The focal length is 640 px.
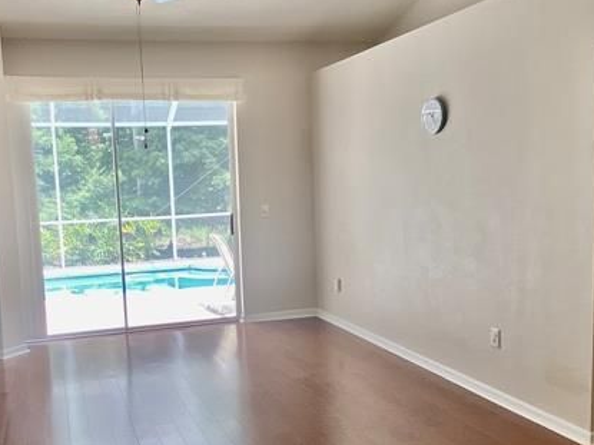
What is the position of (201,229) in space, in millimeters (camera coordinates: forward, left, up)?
(6269, 951, -74)

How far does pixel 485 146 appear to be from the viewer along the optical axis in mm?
4060

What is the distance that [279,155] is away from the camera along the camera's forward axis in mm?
6422

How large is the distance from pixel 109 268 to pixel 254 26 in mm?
2574

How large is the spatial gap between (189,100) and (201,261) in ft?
5.12

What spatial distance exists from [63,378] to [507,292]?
3114 millimetres

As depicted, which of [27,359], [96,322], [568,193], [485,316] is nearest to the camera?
[568,193]

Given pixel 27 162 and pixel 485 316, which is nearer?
pixel 485 316

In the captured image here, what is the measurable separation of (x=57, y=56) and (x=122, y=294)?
88.2 inches

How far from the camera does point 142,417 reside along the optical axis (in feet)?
12.4

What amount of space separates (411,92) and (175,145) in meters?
2.37

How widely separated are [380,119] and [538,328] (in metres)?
2.20

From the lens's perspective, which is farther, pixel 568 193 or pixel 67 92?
pixel 67 92

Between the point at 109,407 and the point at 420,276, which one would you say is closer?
the point at 109,407

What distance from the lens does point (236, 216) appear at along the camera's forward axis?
6.30 meters

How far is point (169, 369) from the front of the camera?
15.6 ft

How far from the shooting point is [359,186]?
5628mm

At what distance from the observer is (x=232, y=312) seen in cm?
648

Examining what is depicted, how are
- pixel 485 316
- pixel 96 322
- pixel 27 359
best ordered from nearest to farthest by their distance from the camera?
pixel 485 316 < pixel 27 359 < pixel 96 322

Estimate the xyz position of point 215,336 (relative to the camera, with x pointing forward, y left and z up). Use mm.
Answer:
(5797, 753, -1050)

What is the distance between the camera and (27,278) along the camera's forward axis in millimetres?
5600

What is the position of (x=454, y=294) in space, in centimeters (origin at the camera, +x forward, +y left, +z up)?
(443, -104, -49)

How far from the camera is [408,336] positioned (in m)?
5.01
